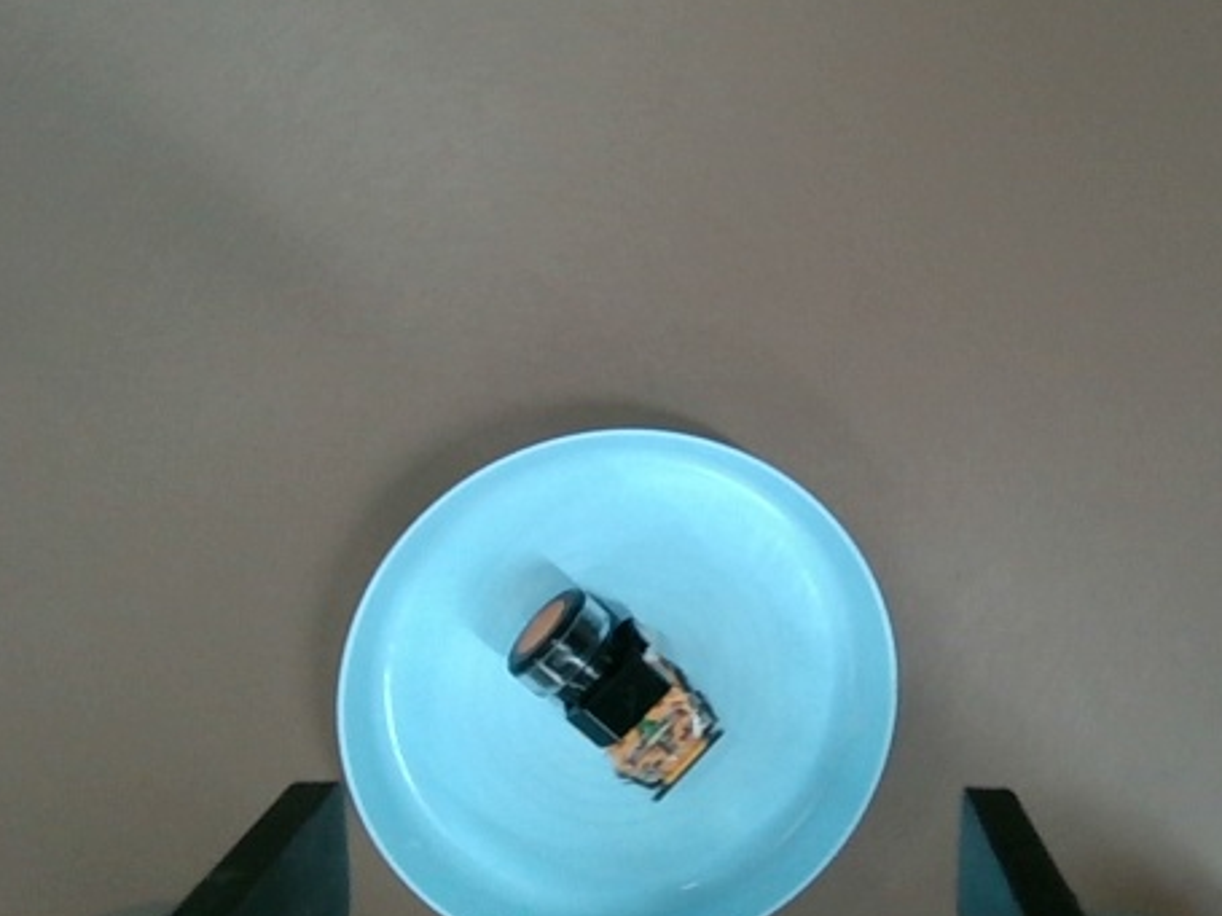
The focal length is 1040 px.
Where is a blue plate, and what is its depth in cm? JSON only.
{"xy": [490, 807], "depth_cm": 35.9}
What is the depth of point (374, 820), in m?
0.338
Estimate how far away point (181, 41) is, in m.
0.317
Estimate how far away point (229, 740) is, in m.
0.345
